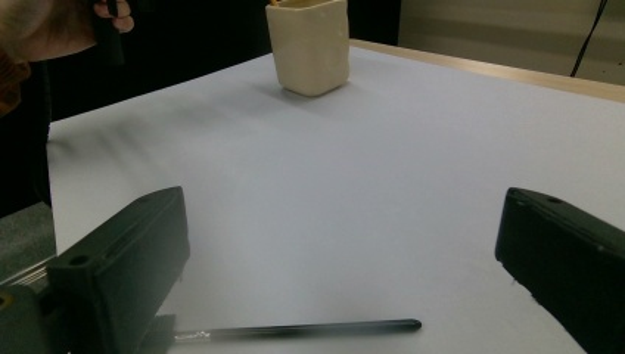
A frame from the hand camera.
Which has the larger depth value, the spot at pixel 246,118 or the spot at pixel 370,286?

Of the spot at pixel 246,118 and the spot at pixel 370,286, the more remote from the camera is the spot at pixel 246,118.

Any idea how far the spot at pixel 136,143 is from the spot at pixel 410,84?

The 3D distance between the spot at pixel 136,143 and the spot at pixel 410,84 comes to 0.354 m.

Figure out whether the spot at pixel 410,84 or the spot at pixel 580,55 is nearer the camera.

Out of the spot at pixel 580,55 and the spot at pixel 410,84, closest to the camera is the spot at pixel 410,84.

